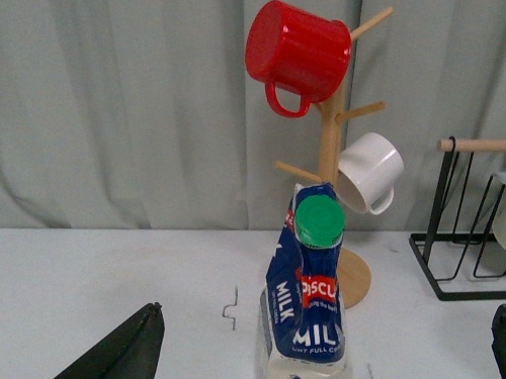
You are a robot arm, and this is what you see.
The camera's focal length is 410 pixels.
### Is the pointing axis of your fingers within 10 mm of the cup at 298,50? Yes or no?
no

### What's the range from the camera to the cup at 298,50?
~323 mm

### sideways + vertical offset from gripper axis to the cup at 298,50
right 3 mm and up 28 mm

